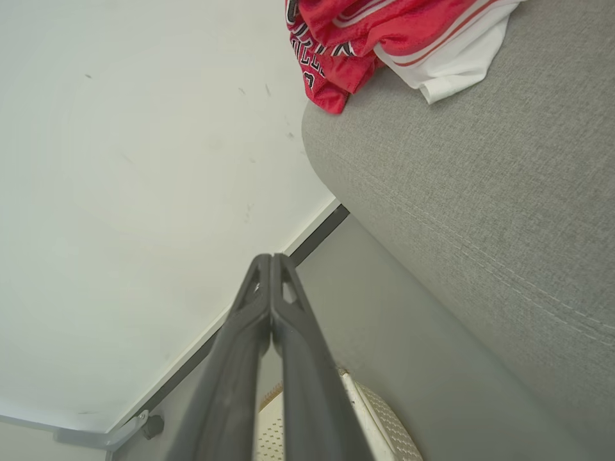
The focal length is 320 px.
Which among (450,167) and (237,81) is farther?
(237,81)

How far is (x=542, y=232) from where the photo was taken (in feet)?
0.57

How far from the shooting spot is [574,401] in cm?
17.2

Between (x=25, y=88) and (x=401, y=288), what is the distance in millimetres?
744

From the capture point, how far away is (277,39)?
0.57 meters

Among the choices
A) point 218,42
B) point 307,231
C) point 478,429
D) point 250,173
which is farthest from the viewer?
point 307,231

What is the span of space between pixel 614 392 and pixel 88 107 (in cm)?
71.8

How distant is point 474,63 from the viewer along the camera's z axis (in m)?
0.24

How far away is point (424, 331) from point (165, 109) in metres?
0.61

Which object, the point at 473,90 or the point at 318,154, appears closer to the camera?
the point at 473,90

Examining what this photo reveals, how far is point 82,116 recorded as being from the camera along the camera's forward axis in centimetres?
53.0

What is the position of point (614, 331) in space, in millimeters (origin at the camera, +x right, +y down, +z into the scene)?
(144, 47, 145)

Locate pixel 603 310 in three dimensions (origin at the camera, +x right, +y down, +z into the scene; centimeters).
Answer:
(14.1, 3.8, 14.8)

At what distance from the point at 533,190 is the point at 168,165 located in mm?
602

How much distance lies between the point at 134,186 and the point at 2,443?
2.628 ft

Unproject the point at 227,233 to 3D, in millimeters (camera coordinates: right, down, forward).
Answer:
(-186, 6, 726)

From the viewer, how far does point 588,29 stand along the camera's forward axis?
192 millimetres

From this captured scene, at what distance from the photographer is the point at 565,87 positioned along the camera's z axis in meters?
0.19

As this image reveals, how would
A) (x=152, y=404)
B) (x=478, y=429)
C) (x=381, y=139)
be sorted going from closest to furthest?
(x=381, y=139)
(x=478, y=429)
(x=152, y=404)

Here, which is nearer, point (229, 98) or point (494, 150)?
point (494, 150)

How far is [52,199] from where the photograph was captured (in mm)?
577

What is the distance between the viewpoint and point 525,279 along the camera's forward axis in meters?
0.18

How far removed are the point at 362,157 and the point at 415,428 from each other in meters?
0.42
